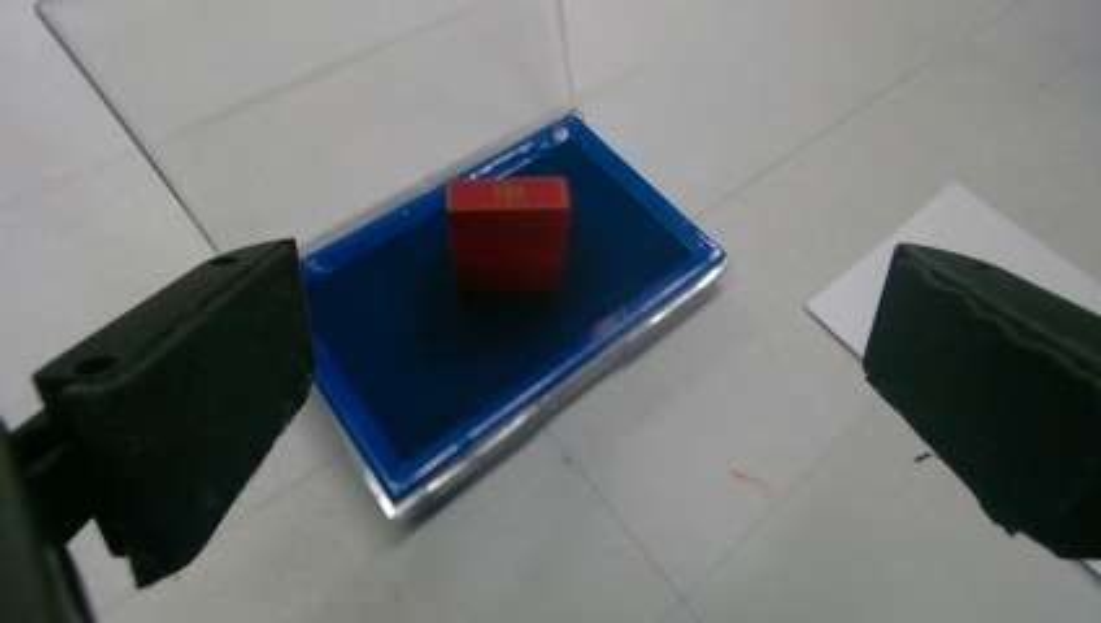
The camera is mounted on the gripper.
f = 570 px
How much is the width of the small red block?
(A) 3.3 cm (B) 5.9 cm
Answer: A
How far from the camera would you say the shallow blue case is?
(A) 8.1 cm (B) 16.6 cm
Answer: B
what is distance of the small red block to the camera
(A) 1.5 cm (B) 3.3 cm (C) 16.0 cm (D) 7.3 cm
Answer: C
